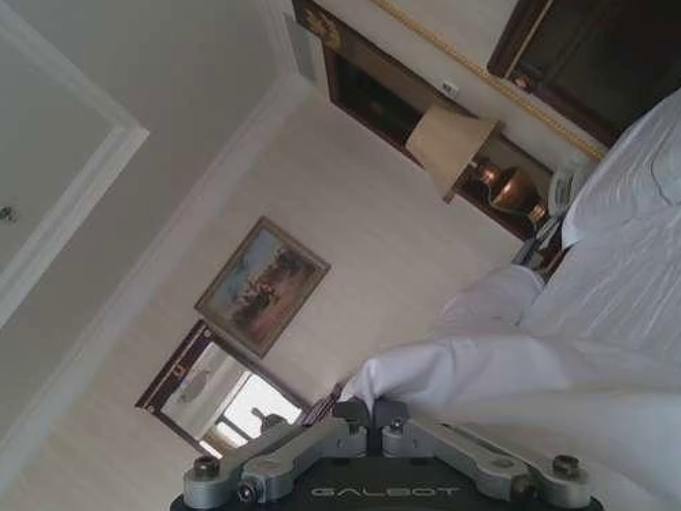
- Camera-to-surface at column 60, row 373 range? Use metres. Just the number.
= 3.65
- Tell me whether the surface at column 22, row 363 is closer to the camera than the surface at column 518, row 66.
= No
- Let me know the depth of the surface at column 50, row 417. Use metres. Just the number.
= 3.64
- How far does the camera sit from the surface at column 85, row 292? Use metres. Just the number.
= 3.33
